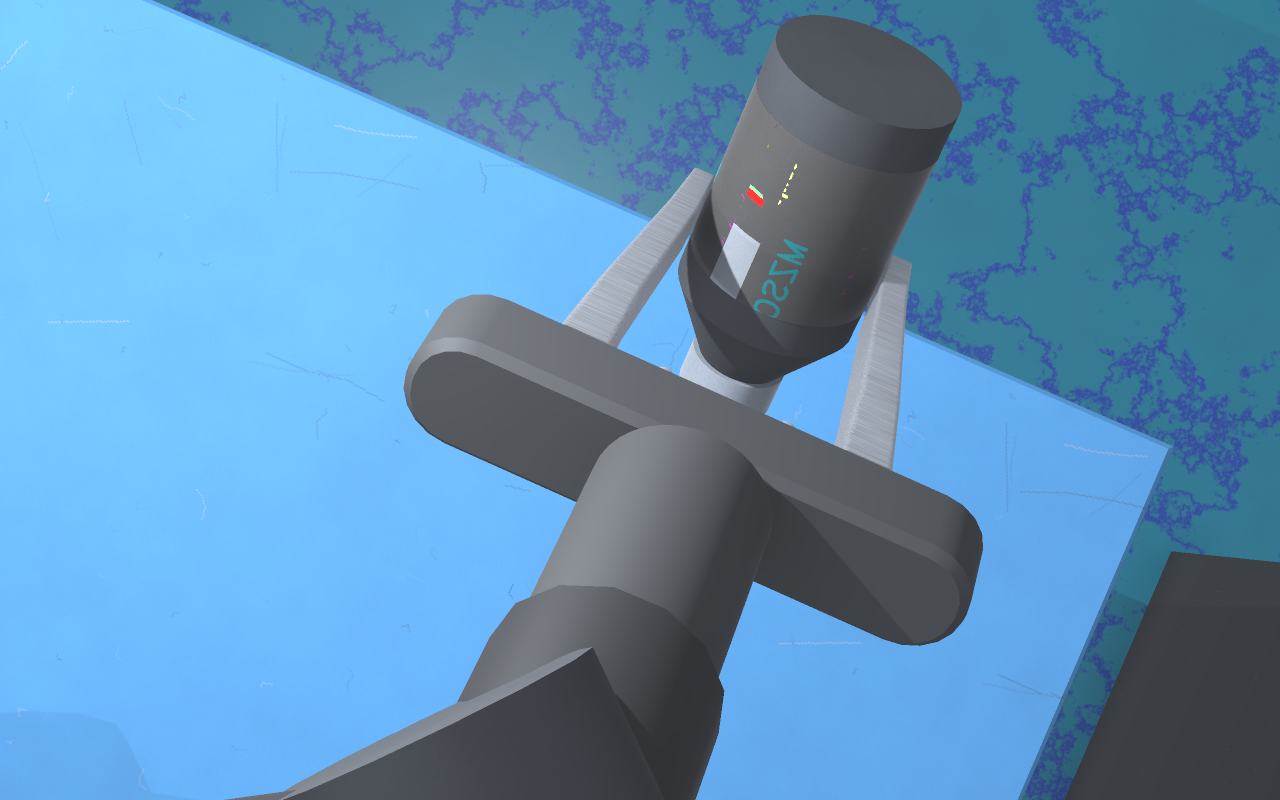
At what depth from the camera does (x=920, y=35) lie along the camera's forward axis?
173.3 cm

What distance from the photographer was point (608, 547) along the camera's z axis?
537 mm

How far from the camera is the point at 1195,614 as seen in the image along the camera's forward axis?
61.84 inches

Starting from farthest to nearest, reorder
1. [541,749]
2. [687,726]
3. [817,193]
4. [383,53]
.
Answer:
1. [383,53]
2. [817,193]
3. [687,726]
4. [541,749]

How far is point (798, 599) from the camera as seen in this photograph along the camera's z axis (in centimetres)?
60.1

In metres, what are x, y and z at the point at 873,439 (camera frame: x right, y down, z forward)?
(0.061, 0.010, 0.623)

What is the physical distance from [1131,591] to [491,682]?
4.199ft

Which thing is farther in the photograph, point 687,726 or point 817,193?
point 817,193

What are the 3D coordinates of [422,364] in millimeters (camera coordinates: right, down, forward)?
(-54, -9, 592)

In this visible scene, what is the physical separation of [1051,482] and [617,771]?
55.7 centimetres

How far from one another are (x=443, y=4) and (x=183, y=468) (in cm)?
81.3

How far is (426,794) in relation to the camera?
44.0 centimetres

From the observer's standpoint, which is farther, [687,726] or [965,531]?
[965,531]

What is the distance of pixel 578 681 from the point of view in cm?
45.9

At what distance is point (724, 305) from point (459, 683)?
334 millimetres

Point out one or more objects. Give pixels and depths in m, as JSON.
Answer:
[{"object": "bottle", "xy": [809, 201], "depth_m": 0.671}]

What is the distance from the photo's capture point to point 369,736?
98.2cm

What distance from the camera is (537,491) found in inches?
38.80
